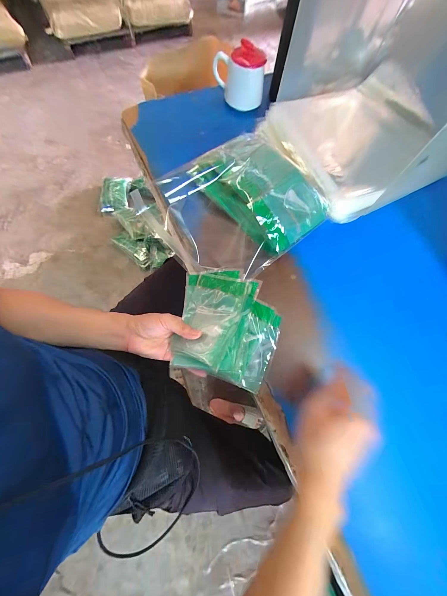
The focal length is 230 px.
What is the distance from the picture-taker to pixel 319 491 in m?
0.244

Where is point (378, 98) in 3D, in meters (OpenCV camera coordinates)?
(0.399, -0.513, 0.592)

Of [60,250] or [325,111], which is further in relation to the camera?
[60,250]

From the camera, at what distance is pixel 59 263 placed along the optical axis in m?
1.282

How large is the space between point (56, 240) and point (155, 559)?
1539 mm

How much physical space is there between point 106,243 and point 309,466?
1.425 metres

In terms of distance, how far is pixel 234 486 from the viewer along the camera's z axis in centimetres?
50.3

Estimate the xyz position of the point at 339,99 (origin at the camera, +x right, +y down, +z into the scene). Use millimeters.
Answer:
(296, -507, 588)

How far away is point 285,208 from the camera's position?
43.1 cm

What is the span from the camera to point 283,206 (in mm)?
430

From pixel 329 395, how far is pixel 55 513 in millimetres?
324

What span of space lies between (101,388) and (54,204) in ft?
5.221

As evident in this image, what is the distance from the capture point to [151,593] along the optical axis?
0.800 m

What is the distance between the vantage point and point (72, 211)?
1.449 m

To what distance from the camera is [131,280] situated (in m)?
1.211

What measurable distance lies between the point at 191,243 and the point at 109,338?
231 mm

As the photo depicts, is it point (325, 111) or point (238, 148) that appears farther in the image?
point (325, 111)

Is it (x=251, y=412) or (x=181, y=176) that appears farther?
(x=251, y=412)

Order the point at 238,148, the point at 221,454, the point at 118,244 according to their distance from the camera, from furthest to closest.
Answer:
the point at 118,244, the point at 221,454, the point at 238,148

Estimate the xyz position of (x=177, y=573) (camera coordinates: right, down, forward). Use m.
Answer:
(-0.166, 0.986, 0.825)

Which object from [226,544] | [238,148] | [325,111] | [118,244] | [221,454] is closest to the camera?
[238,148]

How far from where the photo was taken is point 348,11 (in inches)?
19.26

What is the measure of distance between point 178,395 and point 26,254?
133.9cm
